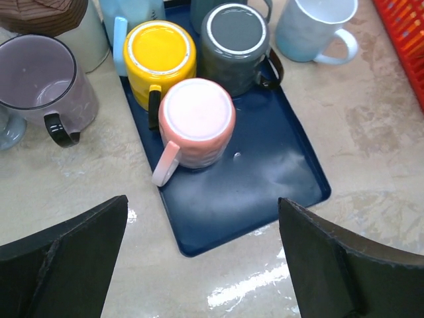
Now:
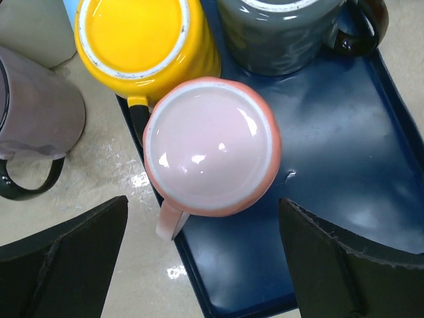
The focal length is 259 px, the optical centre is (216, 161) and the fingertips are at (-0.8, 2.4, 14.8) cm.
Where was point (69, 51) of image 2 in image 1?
[93, 65]
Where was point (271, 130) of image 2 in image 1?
[231, 107]
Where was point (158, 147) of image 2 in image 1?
[170, 107]
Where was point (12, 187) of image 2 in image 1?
[56, 135]
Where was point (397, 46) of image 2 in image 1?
[291, 89]
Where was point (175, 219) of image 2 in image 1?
[171, 159]
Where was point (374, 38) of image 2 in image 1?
[278, 80]
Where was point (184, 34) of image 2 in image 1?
[187, 57]
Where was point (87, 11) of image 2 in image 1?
[133, 39]
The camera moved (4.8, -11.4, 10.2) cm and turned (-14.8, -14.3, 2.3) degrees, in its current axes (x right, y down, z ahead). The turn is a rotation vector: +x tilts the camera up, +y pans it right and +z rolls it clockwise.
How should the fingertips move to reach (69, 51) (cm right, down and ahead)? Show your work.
Match in image 1: (93, 65)
Lens distortion: small
With the camera's turn undone = (93, 65) rotated by (14.8, 14.3, -2.3) degrees = (149, -4)
Parallax in x = 149 − 69 = 80 px
Pixels from centre = 149 − 216 = -67 px
Depth = (focal length × move right − pixels from centre × move ahead) ÷ parallax = (259 × 4.8 − (-67) × 10.2) ÷ 80 = (1243.2 − (-683.4)) ÷ 80 = 1926.6 ÷ 80 = 24.1 cm
Right of the camera ≈ -13.9 cm
Down from the camera ≈ -10.3 cm
Offset = (right, down, depth) − fingertips = (-13.9, -10.3, 24.1) − (-0.8, 2.4, 14.8) = (-13.1, -12.7, 9.3) cm
Is that point where the fingertips would close? no
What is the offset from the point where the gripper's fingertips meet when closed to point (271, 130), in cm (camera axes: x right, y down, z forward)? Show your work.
Match in image 1: (231, 107)
Lens distortion: small
With the camera's turn undone = (231, 107) rotated by (14.8, 14.3, -2.3) degrees = (299, 24)
Parallax in y = 24 − 130 = -106 px
Pixels from centre = 24 − 161 = -137 px
Depth = (focal length × move down − pixels from centre × move ahead) ÷ parallax = (259 × (-11.4) − (-137) × 10.2) ÷ (-106) = (-2952.6 − (-1397.4)) ÷ (-106) = -1555.2 ÷ (-106) = 14.7 cm
Right of the camera = (x − centre x) × depth ÷ focal length = (271 − 216) × 14.7 ÷ 259 = 3.1 cm
Down from the camera = (y − centre y) × depth ÷ focal length = (130 − 161) × 14.7 ÷ 259 = -1.8 cm
Offset = (right, down, depth) − fingertips = (3.1, -1.8, 14.7) − (-0.8, 2.4, 14.8) = (3.9, -4.2, -0.1) cm
Is that point where the fingertips would close? no
